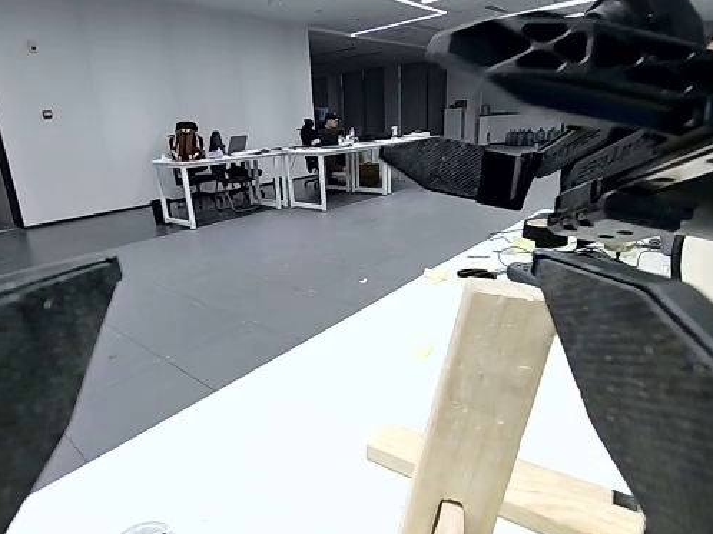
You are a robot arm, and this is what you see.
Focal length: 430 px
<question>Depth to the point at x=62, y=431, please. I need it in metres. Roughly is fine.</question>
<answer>0.08 metres</answer>
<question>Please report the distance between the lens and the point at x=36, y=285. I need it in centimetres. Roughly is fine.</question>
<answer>7 centimetres</answer>
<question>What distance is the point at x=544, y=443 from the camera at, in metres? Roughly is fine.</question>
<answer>0.44 metres</answer>
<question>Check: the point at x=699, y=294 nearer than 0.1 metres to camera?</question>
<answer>yes</answer>
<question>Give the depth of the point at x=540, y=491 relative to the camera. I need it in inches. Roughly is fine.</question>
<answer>15 inches</answer>
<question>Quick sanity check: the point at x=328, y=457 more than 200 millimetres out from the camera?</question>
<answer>yes</answer>
